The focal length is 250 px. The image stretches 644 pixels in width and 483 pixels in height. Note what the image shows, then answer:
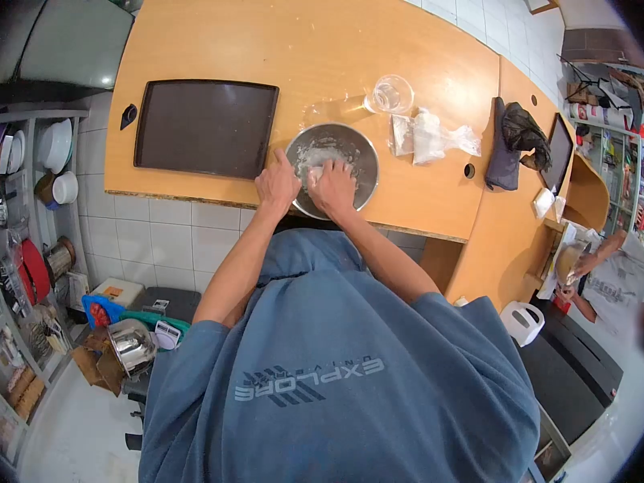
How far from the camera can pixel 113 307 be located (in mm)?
1028

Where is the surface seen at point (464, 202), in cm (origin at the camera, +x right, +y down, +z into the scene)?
(45.9, -12.7, 69.3)

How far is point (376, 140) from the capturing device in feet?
1.974

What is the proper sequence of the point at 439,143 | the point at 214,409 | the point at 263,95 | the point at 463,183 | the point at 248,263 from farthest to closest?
the point at 463,183, the point at 439,143, the point at 263,95, the point at 248,263, the point at 214,409

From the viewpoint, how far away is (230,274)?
371mm

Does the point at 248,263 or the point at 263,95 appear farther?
the point at 263,95

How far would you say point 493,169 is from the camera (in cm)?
64.5

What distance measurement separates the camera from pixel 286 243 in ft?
1.740

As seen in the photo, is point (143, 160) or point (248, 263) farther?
point (143, 160)

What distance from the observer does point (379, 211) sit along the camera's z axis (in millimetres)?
676

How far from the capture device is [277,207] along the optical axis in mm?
467

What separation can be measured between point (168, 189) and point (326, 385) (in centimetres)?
60.4

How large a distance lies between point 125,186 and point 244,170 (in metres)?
0.365

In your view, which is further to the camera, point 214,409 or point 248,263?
point 248,263

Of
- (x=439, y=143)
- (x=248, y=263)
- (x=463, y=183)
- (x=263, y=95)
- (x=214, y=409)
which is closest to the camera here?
(x=214, y=409)

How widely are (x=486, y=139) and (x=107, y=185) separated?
1.177 m

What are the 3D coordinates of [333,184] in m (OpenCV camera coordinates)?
(0.025, -0.124, 0.525)

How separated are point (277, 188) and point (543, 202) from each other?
1063 mm

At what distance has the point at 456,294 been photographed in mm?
827

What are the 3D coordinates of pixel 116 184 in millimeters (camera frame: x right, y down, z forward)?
(-589, -167, 516)

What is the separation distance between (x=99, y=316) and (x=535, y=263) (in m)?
2.426

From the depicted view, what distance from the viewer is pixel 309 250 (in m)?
0.504

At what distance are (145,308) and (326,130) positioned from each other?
50.28 inches
